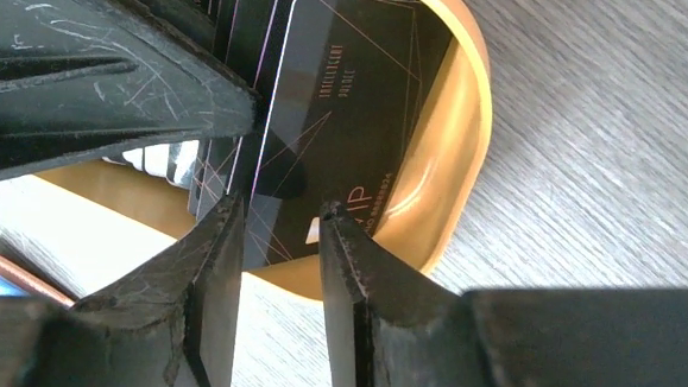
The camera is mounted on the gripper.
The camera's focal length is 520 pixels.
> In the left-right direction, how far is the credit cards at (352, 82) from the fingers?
right by 0.8 in
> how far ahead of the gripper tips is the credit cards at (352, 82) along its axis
0.7 in
